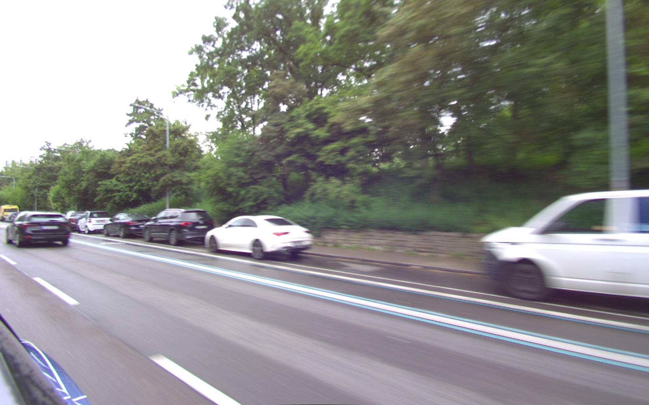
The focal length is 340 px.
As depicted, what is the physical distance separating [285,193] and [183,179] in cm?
794

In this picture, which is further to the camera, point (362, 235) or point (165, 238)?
point (165, 238)

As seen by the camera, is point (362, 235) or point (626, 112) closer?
point (626, 112)

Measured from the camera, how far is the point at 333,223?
46.5ft

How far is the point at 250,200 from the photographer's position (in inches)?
678

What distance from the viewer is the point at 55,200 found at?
4186cm

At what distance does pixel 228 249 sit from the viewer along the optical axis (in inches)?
476

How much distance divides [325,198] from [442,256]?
784 cm

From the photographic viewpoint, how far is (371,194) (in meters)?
16.4

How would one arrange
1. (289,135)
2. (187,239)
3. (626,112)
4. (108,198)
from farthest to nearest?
1. (108,198)
2. (289,135)
3. (187,239)
4. (626,112)

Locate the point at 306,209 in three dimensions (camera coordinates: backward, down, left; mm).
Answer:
(-15408, 360, 578)

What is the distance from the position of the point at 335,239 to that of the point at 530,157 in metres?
9.12

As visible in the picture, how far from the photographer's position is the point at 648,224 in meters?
5.16

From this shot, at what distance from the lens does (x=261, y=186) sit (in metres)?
17.8

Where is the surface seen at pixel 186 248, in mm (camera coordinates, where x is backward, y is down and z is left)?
(-14198, 1951, 5582)

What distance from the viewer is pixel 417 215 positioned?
39.0 ft

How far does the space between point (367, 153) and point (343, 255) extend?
7065 mm

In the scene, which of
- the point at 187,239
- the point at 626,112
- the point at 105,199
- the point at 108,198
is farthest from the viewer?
the point at 105,199

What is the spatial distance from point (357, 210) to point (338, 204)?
5.86 feet

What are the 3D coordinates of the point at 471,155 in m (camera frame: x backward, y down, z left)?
(-15.07, -2.02, -6.81)

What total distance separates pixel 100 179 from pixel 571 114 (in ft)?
118

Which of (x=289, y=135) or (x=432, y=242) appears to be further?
(x=289, y=135)

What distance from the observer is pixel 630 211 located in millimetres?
5292
